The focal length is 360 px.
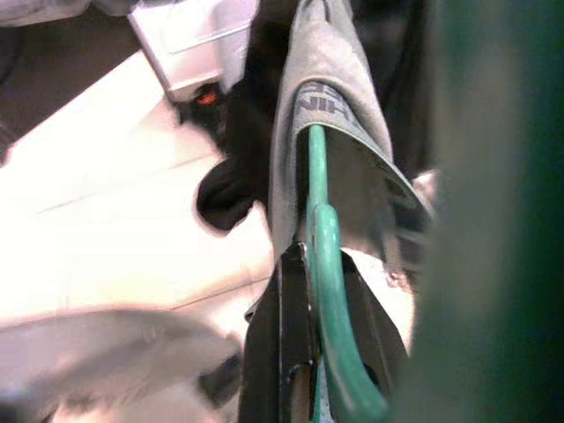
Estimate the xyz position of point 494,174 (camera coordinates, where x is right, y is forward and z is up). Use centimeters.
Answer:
(5.7, 9.5, 0.8)

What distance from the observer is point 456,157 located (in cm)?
10.3

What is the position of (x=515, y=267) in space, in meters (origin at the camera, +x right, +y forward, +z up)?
(0.045, 0.069, -0.012)

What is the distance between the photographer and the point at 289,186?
0.447 ft

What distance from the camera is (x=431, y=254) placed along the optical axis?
3.84 inches

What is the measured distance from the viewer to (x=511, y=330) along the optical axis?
0.07 meters

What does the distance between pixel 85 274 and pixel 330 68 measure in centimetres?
98.2

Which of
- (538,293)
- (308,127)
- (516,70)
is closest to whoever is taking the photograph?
(538,293)

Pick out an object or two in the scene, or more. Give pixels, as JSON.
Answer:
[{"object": "green plastic hanger", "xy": [319, 256]}]

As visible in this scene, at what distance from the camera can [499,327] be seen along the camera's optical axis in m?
0.07

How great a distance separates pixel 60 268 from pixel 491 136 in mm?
1086

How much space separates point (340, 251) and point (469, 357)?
0.03 m

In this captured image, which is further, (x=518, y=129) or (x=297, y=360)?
(x=518, y=129)

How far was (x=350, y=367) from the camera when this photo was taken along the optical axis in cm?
6.8

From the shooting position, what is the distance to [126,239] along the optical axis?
0.96 meters

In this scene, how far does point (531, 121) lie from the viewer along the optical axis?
0.09m

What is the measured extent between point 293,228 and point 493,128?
74 millimetres

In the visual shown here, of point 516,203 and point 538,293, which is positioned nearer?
point 538,293
